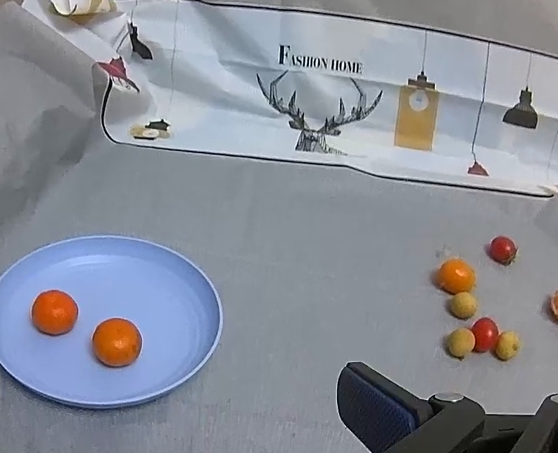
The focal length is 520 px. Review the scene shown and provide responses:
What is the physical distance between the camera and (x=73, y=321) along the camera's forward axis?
0.396 metres

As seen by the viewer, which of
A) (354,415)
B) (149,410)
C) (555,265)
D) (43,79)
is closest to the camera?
(354,415)

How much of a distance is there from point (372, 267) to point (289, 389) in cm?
19.3

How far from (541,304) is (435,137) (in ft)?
1.078

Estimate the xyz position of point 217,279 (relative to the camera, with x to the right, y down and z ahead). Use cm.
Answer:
(-6.0, 5.2, 50.4)

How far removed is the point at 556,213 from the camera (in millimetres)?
656

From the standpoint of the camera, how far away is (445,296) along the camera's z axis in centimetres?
53.2

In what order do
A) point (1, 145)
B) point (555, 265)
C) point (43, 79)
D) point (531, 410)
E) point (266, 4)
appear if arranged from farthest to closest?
point (266, 4) > point (555, 265) > point (43, 79) > point (1, 145) > point (531, 410)

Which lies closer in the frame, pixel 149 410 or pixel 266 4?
pixel 149 410

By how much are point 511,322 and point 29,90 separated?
0.579 metres

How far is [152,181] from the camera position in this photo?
2.065ft

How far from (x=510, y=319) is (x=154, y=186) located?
439mm

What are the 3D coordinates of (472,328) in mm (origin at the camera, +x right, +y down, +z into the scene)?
(189, 95, 474)

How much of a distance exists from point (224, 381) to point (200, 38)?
1.767ft

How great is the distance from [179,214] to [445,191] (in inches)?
14.16

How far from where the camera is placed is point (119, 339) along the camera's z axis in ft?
1.242

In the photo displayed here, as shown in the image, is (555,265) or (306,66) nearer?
(555,265)

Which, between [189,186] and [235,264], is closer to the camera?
[235,264]

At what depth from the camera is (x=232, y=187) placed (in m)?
0.645

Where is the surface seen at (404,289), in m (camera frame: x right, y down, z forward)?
(0.132, 0.064, 0.531)

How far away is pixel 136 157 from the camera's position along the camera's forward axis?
0.670 meters

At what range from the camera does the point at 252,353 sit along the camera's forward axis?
0.434 metres

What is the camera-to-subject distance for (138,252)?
0.483 meters
